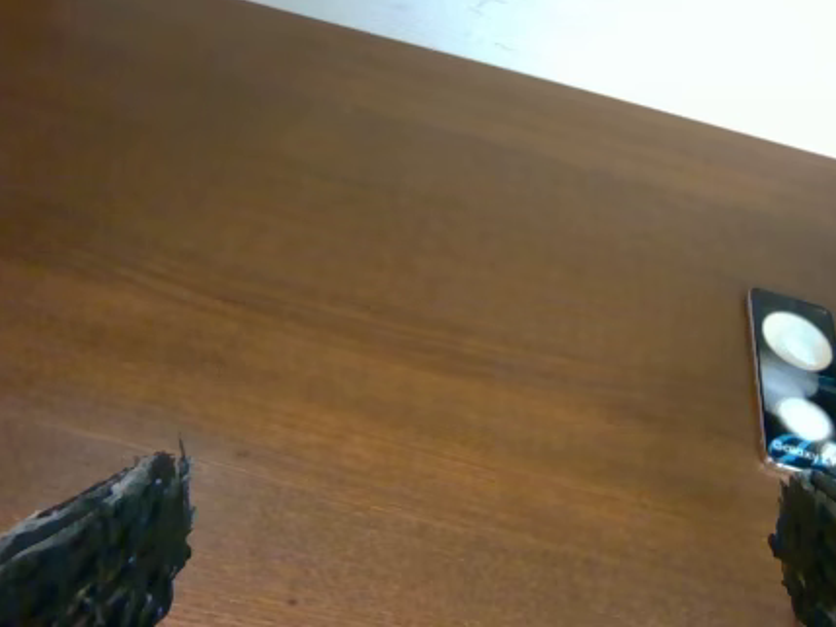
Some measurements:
Q1. is the gripper right of the phone @ column 809, row 425
Return a boolean.
A1. false

Q2. Estimate how far from the lens the phone @ column 809, row 425 is. (Unit: cm) Round it. Number only.
A2. 43

